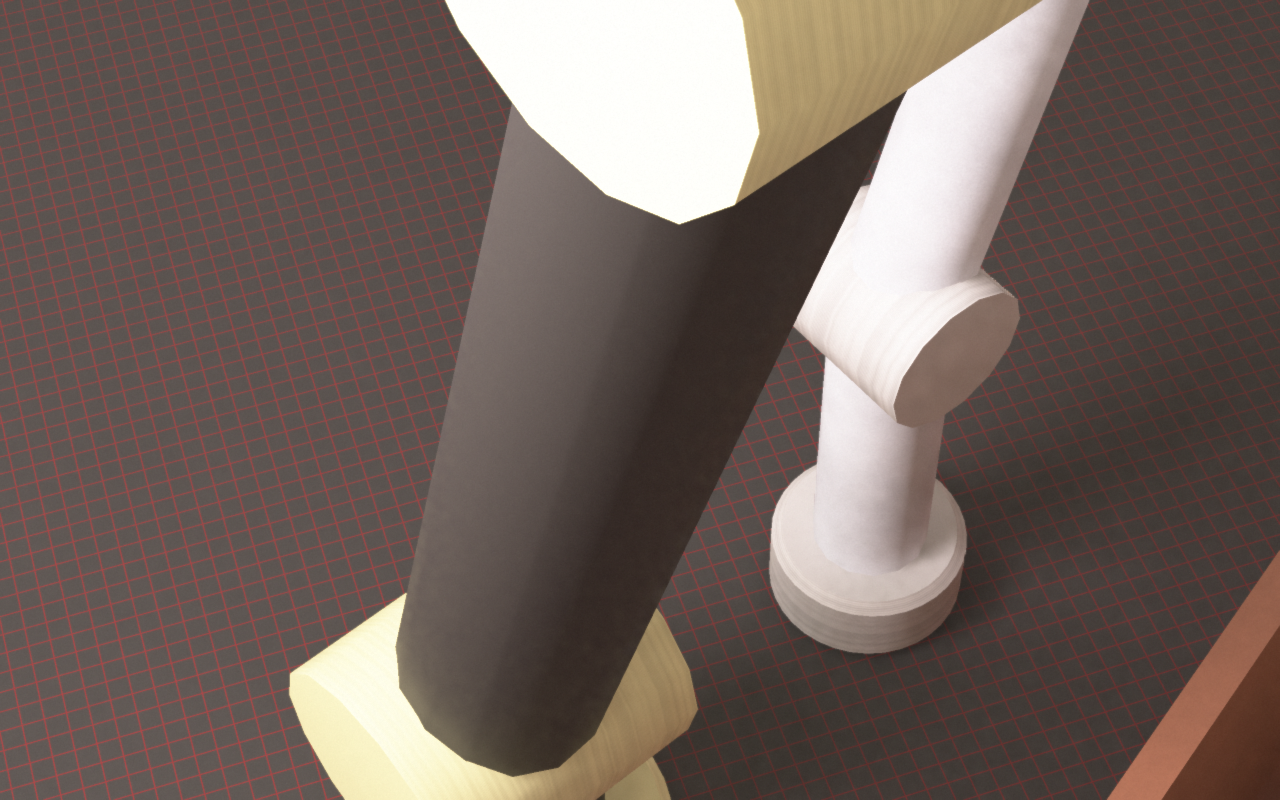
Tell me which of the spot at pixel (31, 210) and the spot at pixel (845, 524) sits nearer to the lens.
The spot at pixel (845, 524) is in front.
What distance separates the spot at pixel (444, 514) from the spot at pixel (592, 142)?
Estimated: 237 mm.
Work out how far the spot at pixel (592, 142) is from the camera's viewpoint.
The camera is 397 mm from the spot at pixel (592, 142).
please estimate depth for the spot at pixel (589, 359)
It's 495 mm away.
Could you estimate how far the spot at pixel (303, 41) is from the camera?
It's about 1149 mm away.
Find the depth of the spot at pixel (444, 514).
That's 619 mm.
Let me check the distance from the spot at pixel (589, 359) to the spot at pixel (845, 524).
Close to 425 mm.
